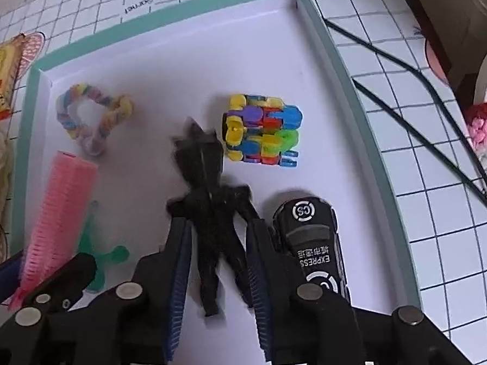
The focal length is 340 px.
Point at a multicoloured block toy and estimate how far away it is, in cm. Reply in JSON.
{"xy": [261, 128], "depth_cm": 17.5}
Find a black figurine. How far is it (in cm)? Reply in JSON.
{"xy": [210, 204], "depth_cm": 17.5}
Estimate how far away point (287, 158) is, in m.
0.19
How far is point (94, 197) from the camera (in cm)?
21.6
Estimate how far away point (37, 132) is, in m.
0.24
